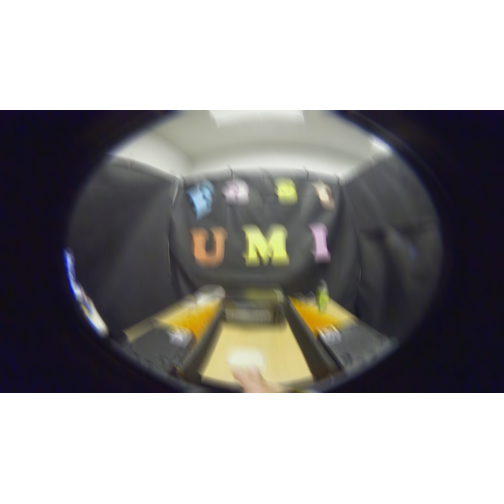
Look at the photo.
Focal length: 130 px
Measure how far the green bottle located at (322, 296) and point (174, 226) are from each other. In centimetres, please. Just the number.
136.9
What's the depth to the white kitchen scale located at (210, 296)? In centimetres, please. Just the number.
65.6
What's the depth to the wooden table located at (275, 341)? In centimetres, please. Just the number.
43.6
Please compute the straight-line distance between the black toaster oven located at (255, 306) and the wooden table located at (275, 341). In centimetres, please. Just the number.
21.8
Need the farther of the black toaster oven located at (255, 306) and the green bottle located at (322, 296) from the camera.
green bottle
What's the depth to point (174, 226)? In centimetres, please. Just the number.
102.0
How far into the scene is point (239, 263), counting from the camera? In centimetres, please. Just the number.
102.3
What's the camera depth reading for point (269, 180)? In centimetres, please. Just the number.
109.1
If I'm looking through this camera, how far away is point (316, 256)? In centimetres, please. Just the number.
98.9
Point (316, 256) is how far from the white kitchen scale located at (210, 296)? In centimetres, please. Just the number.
86.5
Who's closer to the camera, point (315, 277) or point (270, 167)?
point (315, 277)
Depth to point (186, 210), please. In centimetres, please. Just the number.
107.8
